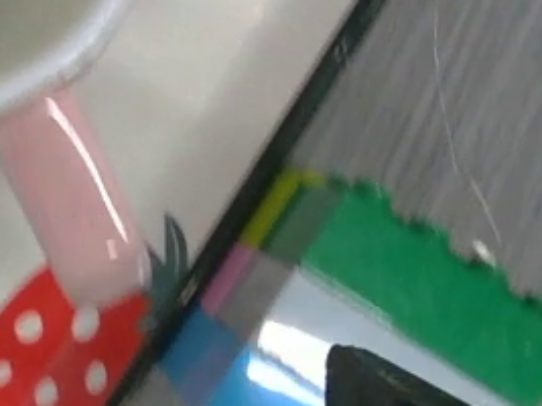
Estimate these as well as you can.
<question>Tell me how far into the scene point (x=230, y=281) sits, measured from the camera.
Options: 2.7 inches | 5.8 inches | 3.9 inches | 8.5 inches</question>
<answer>8.5 inches</answer>
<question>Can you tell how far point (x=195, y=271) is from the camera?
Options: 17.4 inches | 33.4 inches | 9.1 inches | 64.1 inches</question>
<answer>9.1 inches</answer>
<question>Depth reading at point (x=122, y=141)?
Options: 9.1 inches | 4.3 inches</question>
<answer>9.1 inches</answer>
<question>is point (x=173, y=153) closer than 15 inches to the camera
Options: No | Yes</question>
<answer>Yes</answer>
